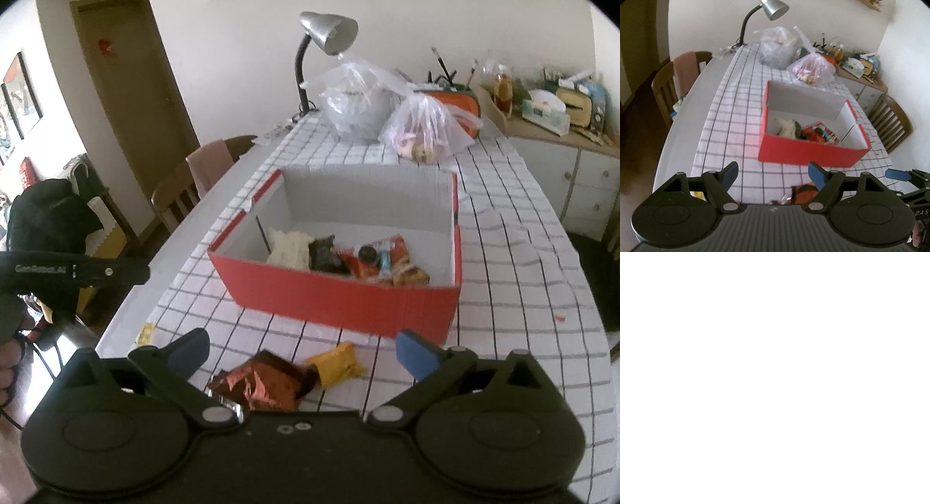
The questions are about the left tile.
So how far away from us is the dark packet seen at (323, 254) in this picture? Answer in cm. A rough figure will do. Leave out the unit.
39

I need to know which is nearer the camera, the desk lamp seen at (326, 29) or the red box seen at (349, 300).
red box

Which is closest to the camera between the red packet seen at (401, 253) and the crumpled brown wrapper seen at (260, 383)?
crumpled brown wrapper

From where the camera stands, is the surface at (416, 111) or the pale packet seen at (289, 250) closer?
pale packet seen at (289, 250)

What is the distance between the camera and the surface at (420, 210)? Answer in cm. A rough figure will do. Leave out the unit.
41

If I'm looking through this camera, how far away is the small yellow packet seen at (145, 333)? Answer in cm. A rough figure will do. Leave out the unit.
39

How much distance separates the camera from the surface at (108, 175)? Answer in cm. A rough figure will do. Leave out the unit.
170

